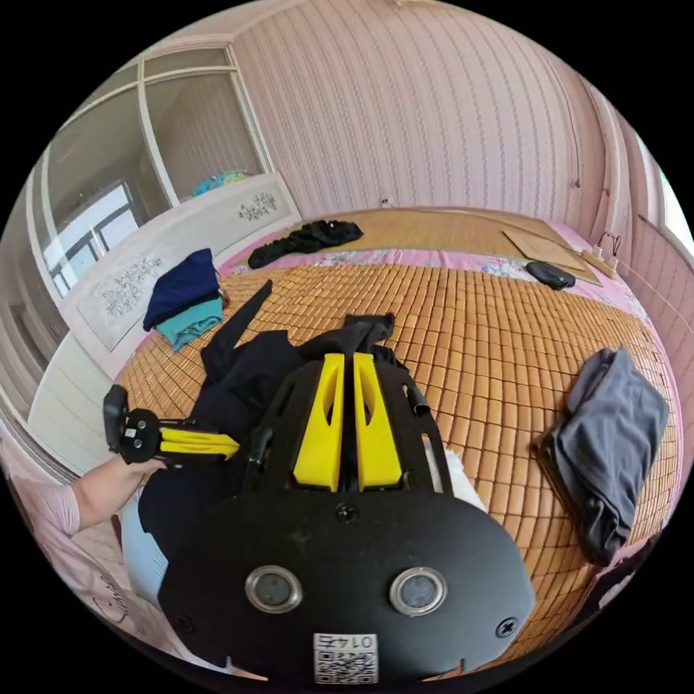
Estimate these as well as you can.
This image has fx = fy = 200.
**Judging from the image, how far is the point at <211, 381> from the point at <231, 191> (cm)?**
130.9

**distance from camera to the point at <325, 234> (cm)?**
75.8

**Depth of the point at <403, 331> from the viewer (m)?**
0.348

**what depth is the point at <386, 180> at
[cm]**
105.4

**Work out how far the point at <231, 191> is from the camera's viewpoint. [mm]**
924

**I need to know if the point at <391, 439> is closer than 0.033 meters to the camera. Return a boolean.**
false

